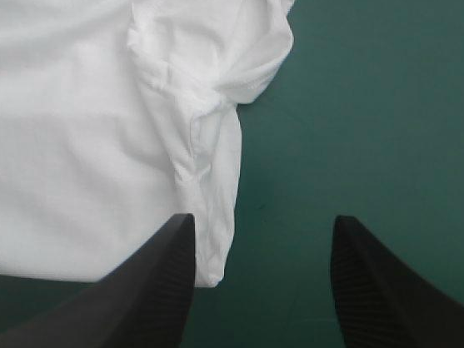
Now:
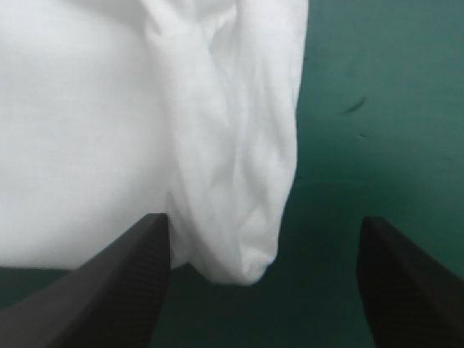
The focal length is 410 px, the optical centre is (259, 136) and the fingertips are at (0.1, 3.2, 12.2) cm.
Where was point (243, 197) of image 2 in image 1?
[209, 248]
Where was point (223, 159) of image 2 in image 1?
[203, 229]
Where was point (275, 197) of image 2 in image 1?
[224, 247]
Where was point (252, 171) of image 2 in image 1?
[213, 236]
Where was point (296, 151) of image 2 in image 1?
[234, 227]
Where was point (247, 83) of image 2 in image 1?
[213, 196]
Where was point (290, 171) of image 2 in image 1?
[231, 236]
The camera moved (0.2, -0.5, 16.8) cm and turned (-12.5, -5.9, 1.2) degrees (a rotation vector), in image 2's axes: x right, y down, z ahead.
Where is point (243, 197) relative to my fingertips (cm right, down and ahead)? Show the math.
Same point in image 1: (209, 248)
Lens distortion: small
Without the rotation = (209, 248) rotated by (12.5, 5.9, -1.2) degrees = (254, 156)
Disparity in y = 156 - 197 = -41 px
Pixels from centre = 156 - 136 = 20 px
Depth = (focal length × move down - pixels from centre × move ahead) / disparity = (410 × (-0.5) - 20 × 16.8) / (-41) = (-205 - 336) / (-41) = -541 / (-41) = 13.2 cm
Right of the camera = (x - centre x) × depth / focal length = (243 - 259) × 13.2 / 410 = -0.5 cm
Down from the camera = (y - centre y) × depth / focal length = (197 - 136) × 13.2 / 410 = 2.0 cm
Offset = (right, down, depth) - fingertips = (-0.5, 2.0, 13.2) - (0.1, 3.2, 12.2) = (-0.6, -1.2, 1.0) cm
Is that point where the fingertips would close? maybe
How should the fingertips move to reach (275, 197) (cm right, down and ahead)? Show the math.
Same point in image 1: (224, 247)
Lens distortion: small
Without the rotation = (224, 247) rotated by (12.5, 5.9, -1.2) degrees = (268, 155)
Disparity in y = 155 - 197 = -42 px
Pixels from centre = 155 - 136 = 19 px
Depth = (focal length × move down - pixels from centre × move ahead) / disparity = (410 × (-0.5) - 19 × 16.8) / (-42) = (-205 - 319.2) / (-42) = -524.2 / (-42) = 12.5 cm
Right of the camera = (x - centre x) × depth / focal length = (275 - 259) × 12.5 / 410 = 0.5 cm
Down from the camera = (y - centre y) × depth / focal length = (197 - 136) × 12.5 / 410 = 1.9 cm
Offset = (right, down, depth) - fingertips = (0.5, 1.9, 12.5) - (0.1, 3.2, 12.2) = (0.4, -1.3, 0.3) cm
Is that point where the fingertips would close? maybe
